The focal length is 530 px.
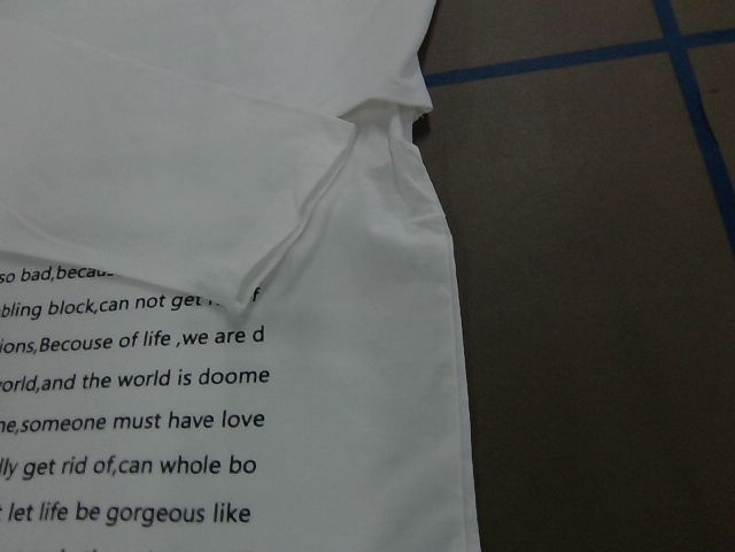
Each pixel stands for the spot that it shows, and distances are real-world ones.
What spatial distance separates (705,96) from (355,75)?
20.1 centimetres

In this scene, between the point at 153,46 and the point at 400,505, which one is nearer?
the point at 400,505

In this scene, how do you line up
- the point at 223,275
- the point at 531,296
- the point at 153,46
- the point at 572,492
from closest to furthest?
1. the point at 572,492
2. the point at 531,296
3. the point at 223,275
4. the point at 153,46

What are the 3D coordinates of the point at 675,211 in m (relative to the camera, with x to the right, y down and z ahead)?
(0.159, -0.033, 0.275)

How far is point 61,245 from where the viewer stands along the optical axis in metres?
0.328

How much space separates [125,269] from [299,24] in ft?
0.661

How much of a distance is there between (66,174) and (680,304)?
371 millimetres

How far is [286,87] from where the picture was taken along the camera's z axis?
0.346 m

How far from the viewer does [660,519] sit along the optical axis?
22.7cm

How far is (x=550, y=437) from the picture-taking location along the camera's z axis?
24.6cm

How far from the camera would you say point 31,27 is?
1.353 feet

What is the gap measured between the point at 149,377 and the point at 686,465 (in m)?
0.266

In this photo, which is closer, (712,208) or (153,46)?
(712,208)

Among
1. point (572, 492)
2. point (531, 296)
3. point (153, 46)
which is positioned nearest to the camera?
point (572, 492)

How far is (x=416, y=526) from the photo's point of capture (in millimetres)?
240

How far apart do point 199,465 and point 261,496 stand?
0.037 meters

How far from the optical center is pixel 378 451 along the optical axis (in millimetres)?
255

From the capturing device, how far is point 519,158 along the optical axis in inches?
11.87

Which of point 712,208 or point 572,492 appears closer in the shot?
point 572,492

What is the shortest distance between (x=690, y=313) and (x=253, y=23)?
32.9cm

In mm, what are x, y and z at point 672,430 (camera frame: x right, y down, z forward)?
(137, 70, 239)

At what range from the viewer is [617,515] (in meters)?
0.230

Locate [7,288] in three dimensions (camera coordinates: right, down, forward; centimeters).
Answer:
(-22.2, 0.8, 32.5)
